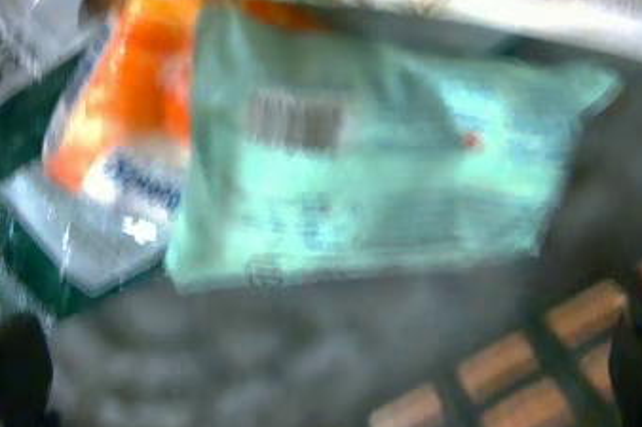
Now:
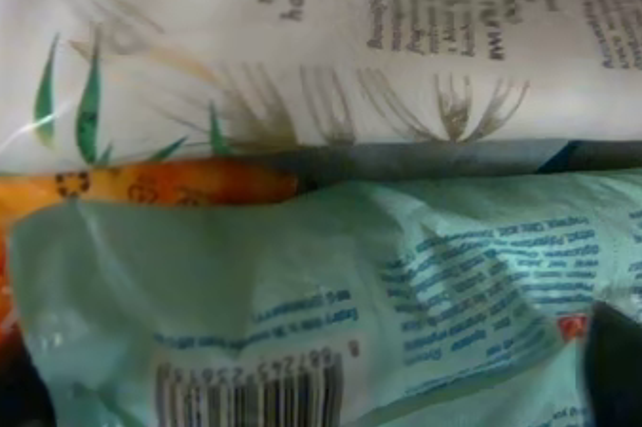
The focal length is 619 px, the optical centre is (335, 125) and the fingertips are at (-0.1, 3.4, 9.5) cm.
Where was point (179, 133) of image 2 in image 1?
out of view
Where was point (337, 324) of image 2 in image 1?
[345, 96]
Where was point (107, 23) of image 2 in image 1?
out of view
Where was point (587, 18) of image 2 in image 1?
out of view
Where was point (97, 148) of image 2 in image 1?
out of view
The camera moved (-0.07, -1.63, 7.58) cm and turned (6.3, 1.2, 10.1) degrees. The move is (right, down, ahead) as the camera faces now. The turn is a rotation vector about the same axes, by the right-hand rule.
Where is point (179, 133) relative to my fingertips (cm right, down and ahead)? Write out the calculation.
Same point in image 1: out of view, so can't triangulate
Depth ≈ 8.0 cm
Right of the camera = (x − centre x) × depth ÷ focal length = (179 − 335) × 8.0 ÷ 619 = -2.0 cm
Down from the camera = (y − centre y) × depth ÷ focal length = (133 − 125) × 8.0 ÷ 619 = 0.1 cm
Offset = (right, down, depth) − fingertips = (-2.0, 0.1, 8.0) − (-0.1, 3.4, 9.5) = (-1.9, -3.3, -1.5) cm
Would closing now pinch that exact spot? no
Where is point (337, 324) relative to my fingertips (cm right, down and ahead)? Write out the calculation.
Same point in image 1: (345, 96)
Lens distortion: small
Without the rotation = (345, 96) rotated by (-6.3, -1.2, -10.1) degrees = (333, 164)
Disparity in y = 164 − 324 = -160 px
Pixels from centre = 164 − 125 = 39 px
Depth = (focal length × move down − pixels from centre × move ahead) ÷ disparity = (619 × (-1.63) − 39 × 7.58) ÷ (-160) = (-1008.97 − 295.62) ÷ (-160) = -1304.59 ÷ (-160) = 8.2 cm
Right of the camera = (x − centre x) × depth ÷ focal length = (337 − 335) × 8.2 ÷ 619 = 0.0 cm
Down from the camera = (y − centre y) × depth ÷ focal length = (324 − 125) × 8.2 ÷ 619 = 2.6 cm
Offset = (right, down, depth) − fingertips = (0.0, 2.6, 8.2) − (-0.1, 3.4, 9.5) = (0.1, -0.8, -1.3) cm
Would closing now pinch that exact spot? maybe
